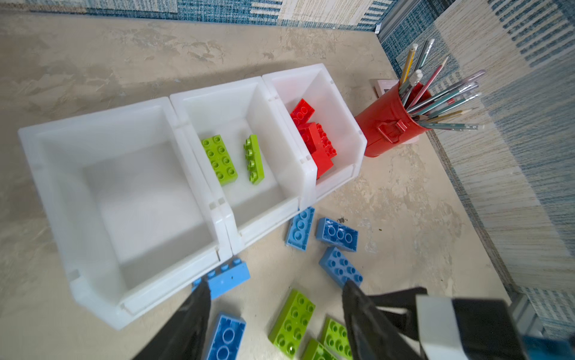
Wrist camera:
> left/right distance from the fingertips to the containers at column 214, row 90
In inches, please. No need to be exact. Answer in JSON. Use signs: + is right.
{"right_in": -3}
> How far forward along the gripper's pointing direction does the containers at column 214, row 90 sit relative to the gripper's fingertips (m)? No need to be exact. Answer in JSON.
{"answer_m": 0.20}
